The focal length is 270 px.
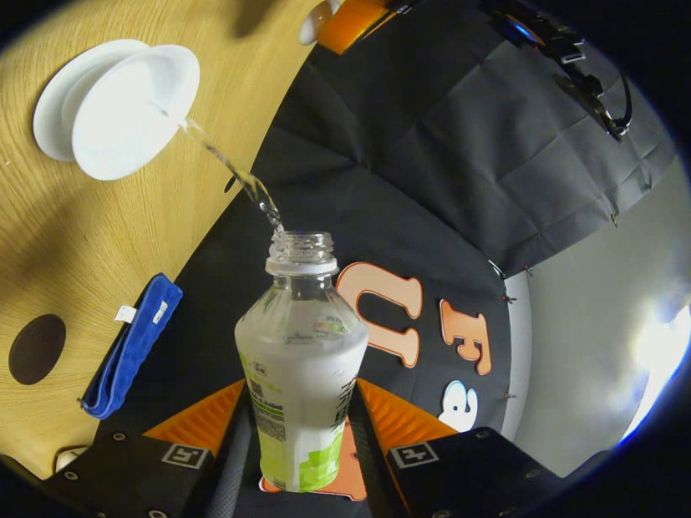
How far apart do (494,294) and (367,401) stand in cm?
135.6

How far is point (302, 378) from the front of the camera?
8.4 cm

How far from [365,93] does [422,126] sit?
0.781 ft

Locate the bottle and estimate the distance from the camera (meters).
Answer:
[302,356], 0.082 meters

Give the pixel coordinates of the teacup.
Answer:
(135,109)

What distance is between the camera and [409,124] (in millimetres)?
821

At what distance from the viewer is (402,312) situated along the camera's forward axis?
768mm

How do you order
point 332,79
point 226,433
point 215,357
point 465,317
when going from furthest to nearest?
point 465,317 → point 332,79 → point 215,357 → point 226,433

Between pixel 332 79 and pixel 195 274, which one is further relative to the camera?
pixel 332 79

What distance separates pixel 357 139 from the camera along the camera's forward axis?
2.762 ft

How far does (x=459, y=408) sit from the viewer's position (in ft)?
2.435

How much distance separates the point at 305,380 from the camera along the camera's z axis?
85 mm

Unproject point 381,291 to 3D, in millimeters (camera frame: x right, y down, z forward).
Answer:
(104, 103, 754)

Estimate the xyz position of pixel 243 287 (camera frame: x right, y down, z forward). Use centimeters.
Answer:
(-22.3, 7.3, 55.3)

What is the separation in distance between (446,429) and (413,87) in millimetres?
999

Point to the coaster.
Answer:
(37, 349)

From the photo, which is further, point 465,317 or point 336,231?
point 465,317

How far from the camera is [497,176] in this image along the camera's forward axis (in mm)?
953

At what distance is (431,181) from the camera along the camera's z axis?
96.8 cm

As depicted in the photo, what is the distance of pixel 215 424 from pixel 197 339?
0.482 m
